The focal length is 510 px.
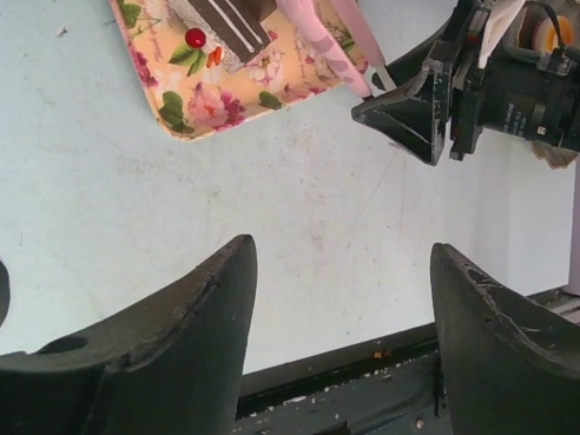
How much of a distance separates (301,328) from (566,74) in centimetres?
29.9

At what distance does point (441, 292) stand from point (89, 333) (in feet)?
0.271

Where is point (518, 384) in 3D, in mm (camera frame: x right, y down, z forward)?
(33, 24, 70)

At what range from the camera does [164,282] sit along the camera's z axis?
1.242 feet

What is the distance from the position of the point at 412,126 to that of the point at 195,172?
0.164 meters

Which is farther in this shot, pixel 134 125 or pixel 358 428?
pixel 358 428

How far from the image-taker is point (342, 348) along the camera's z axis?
49.9 centimetres

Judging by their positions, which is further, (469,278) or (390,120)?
(390,120)

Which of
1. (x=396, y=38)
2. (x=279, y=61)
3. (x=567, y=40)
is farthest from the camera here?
(x=567, y=40)

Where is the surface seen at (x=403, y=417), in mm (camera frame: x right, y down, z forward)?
(126, 220, 555)

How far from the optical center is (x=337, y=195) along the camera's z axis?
47.0cm

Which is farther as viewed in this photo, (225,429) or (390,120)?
(390,120)

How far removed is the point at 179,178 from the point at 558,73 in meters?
0.265

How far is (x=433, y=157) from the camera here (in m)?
0.361

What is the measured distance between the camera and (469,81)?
0.287 meters

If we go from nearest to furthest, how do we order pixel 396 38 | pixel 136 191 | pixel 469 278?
pixel 469 278 < pixel 136 191 < pixel 396 38

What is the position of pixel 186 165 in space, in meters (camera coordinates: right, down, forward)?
(-0.074, -0.038, 0.379)

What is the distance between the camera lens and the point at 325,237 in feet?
1.535

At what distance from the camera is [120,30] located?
32.6 centimetres

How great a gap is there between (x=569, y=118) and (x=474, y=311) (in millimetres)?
253

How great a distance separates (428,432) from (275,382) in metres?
0.241

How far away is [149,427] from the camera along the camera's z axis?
74mm

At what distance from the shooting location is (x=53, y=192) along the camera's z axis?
12.96 inches
